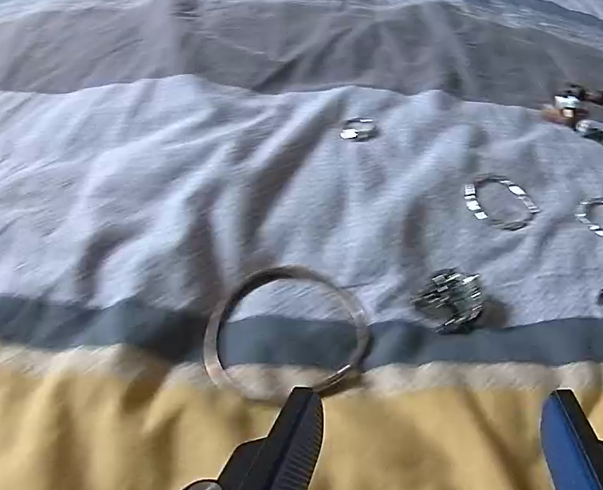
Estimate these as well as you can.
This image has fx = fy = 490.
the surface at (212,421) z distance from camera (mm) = 182
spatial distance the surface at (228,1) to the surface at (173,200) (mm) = 273
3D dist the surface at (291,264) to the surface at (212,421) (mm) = 84
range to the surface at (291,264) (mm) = 233
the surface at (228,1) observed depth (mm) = 432
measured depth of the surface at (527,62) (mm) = 366
